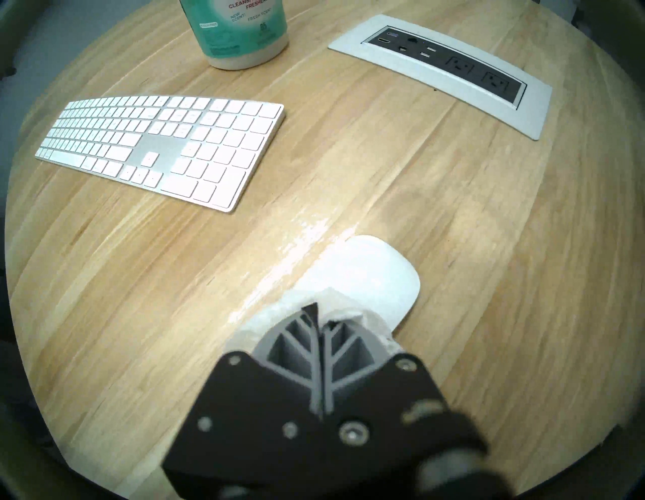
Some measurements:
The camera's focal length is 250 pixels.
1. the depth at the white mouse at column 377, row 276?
14.0cm
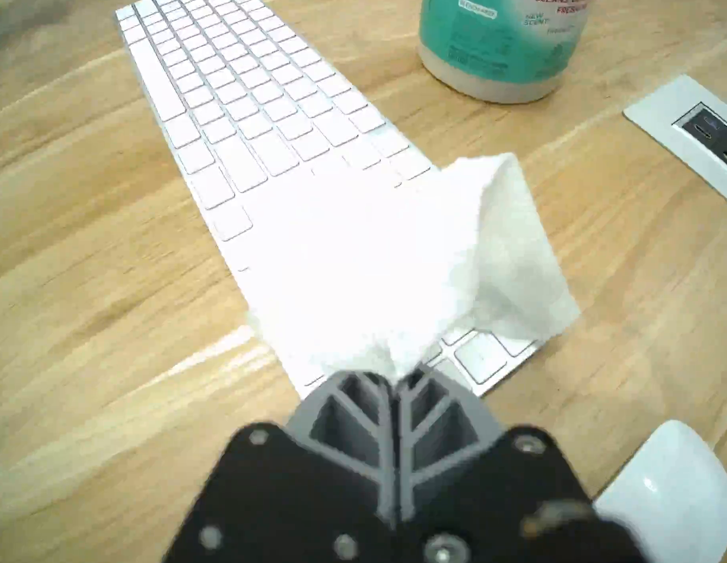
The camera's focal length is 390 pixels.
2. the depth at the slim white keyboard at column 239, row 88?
23.2cm
